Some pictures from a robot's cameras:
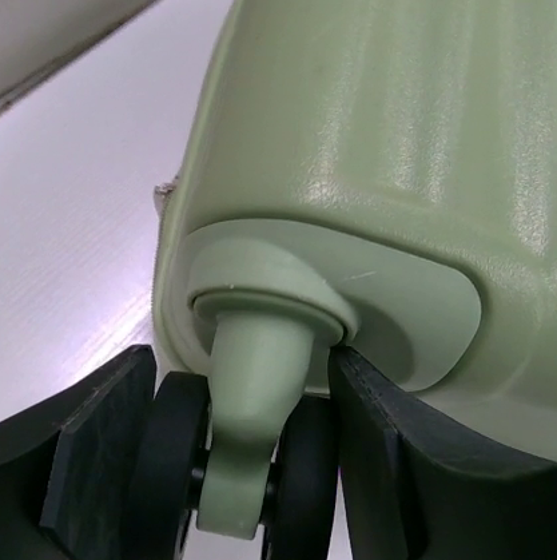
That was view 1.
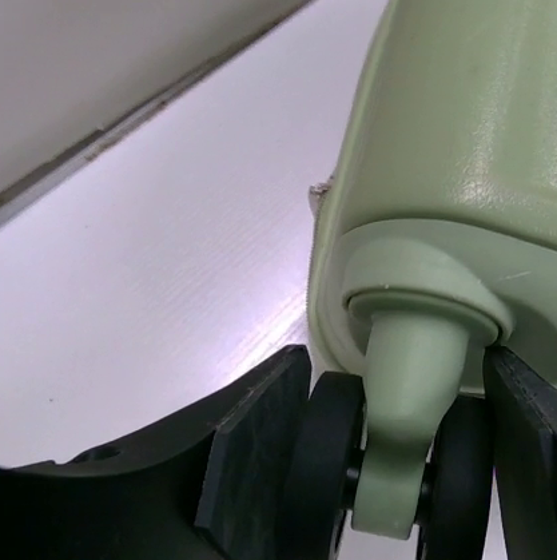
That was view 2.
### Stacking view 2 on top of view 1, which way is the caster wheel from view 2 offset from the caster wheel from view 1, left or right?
right

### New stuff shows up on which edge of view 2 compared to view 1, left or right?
left

